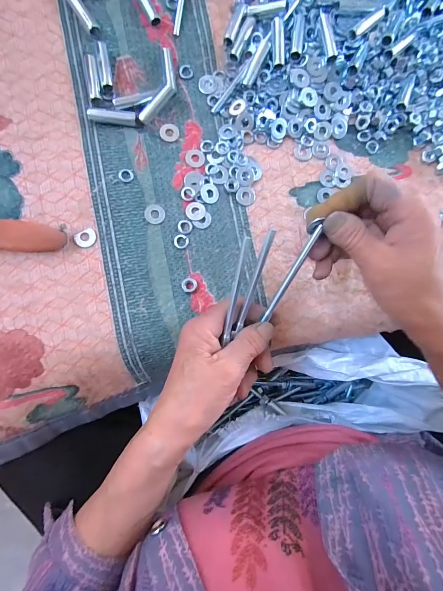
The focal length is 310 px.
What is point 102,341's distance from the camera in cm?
27.6

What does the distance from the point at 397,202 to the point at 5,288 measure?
31.9 centimetres

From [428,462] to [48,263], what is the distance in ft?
1.166

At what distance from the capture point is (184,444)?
226mm

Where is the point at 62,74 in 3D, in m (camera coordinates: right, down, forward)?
(-0.148, -0.207, 0.291)

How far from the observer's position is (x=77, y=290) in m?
0.279

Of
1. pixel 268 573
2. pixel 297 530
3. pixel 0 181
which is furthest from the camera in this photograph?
pixel 0 181

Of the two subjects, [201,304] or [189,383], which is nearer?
[189,383]

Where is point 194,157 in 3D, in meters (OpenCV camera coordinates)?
(-0.027, -0.134, 0.304)

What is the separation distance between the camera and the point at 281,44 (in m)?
0.295

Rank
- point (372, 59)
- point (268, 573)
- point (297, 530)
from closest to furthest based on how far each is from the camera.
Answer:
point (268, 573) < point (297, 530) < point (372, 59)

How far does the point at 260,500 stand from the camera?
25.4 cm

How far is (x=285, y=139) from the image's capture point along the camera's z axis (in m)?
0.316

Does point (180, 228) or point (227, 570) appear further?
point (180, 228)

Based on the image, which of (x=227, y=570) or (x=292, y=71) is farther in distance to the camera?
(x=292, y=71)

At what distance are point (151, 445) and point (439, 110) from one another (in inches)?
16.58

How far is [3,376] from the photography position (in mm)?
273

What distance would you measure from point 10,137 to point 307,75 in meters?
0.284

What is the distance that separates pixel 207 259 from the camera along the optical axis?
29.8 cm

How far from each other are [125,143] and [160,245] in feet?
0.337

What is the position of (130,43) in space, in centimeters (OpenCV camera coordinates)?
(-8.9, -24.3, 30.1)

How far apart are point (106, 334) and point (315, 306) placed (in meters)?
0.196

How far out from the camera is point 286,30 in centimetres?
30.3
